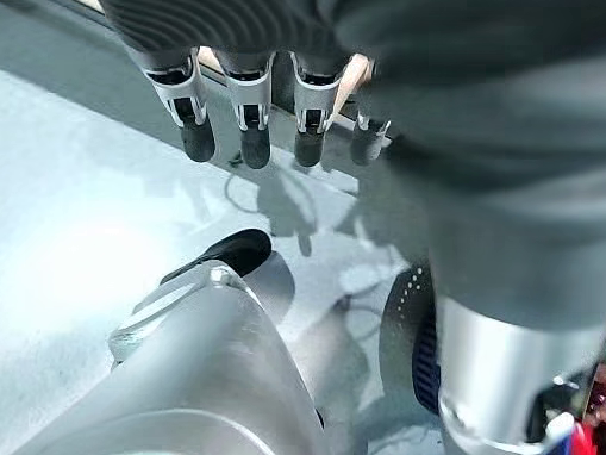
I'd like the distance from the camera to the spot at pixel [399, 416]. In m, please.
approx. 0.693 m
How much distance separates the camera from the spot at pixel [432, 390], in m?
approx. 0.609 m
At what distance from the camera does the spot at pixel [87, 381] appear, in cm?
approx. 56.0 cm
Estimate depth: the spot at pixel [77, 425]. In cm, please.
approx. 10.5 cm
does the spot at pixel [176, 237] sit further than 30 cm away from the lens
yes
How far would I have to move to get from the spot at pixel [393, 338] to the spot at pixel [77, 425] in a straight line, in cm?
approx. 64.5 cm
